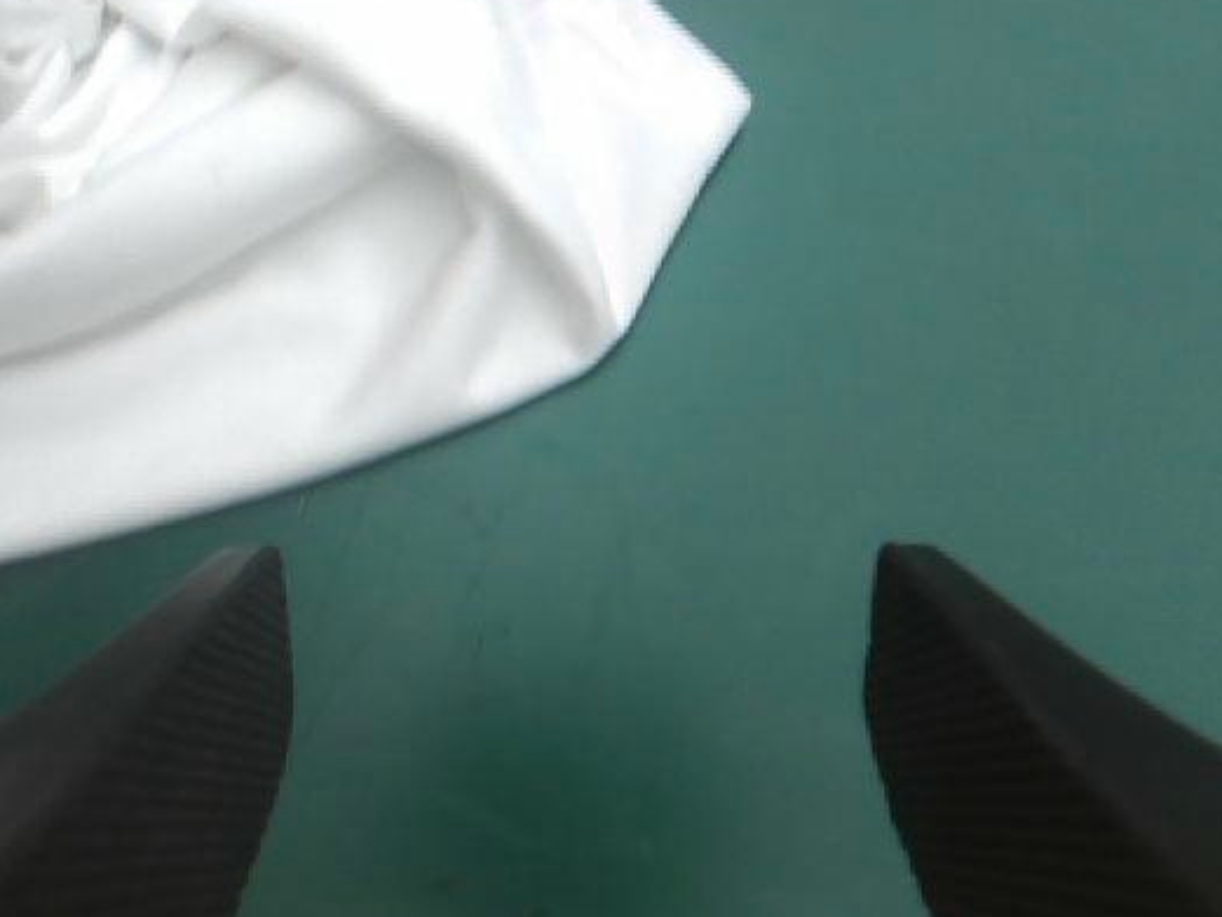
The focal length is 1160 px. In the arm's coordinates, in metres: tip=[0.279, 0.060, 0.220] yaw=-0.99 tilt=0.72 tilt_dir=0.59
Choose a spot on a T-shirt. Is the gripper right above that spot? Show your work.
T-shirt: pixel (163, 167)
Going straight down, the gripper lands at: (559, 693)
Offset right in the image ~ -0.090 m
Offset up in the image ~ 0.108 m
Image right, in the arm's axes = (cos(yaw), sin(yaw)) = (cos(-0.99), sin(-0.99)) = (0.549, -0.836)
Image up, in the arm's axes = (-sin(yaw), cos(yaw)) = (0.836, 0.549)
Move = offset right * image right + offset up * image up = -0.090 * (0.549, -0.836) + 0.108 * (0.836, 0.549) = (0.041, 0.135) m
Goal = tip + move = (0.279, 0.060) + (0.041, 0.135) = (0.320, 0.195) m
Distance to move = sqrt(0.041**2 + 0.135**2) = 0.141 m
Lined up (within 0.02 m)? 0.141 >= 0.02, so no
